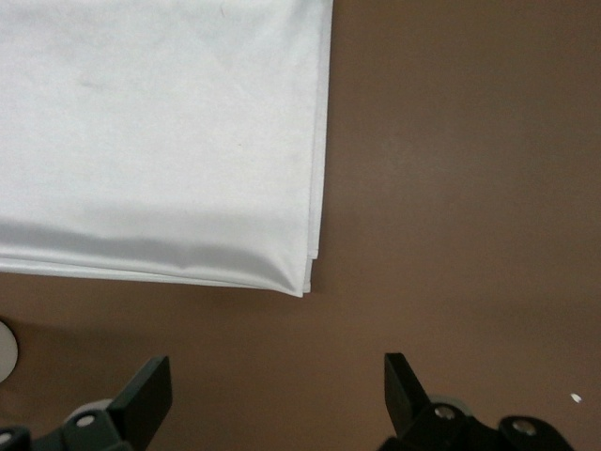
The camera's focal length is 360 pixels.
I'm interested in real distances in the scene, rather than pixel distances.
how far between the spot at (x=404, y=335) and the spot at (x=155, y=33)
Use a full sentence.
The distance separating the spot at (x=404, y=335) and the spot at (x=155, y=33) is roughly 42.6 cm.
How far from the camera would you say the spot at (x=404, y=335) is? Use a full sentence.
The estimated depth of the spot at (x=404, y=335) from the camera is 40.0 cm.
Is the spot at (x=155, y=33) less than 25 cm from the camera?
No.
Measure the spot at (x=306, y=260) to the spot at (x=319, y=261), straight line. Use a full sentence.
The spot at (x=306, y=260) and the spot at (x=319, y=261) sit about 1.7 cm from each other.
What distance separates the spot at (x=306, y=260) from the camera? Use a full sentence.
By my estimate, the spot at (x=306, y=260) is 39.0 cm from the camera.
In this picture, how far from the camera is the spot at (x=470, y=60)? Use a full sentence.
Relative to the camera, the spot at (x=470, y=60) sits at a depth of 37.7 cm.
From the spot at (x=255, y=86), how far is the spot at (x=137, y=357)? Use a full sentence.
The vector from the spot at (x=255, y=86) to the spot at (x=137, y=357) has a length of 33.1 cm.
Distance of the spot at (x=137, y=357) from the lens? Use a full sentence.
From the viewpoint of this photo, the spot at (x=137, y=357) is 41.4 cm away.
